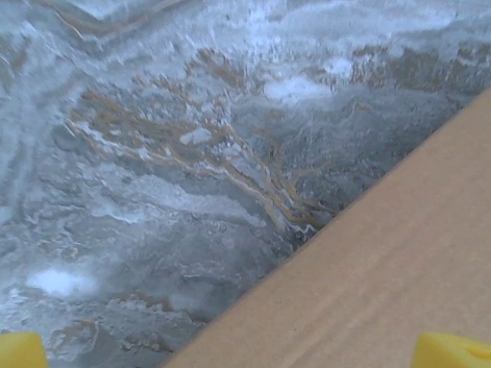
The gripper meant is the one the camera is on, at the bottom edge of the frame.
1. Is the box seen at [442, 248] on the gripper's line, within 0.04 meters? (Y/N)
N
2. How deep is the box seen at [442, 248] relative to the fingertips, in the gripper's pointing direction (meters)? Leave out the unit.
0.070
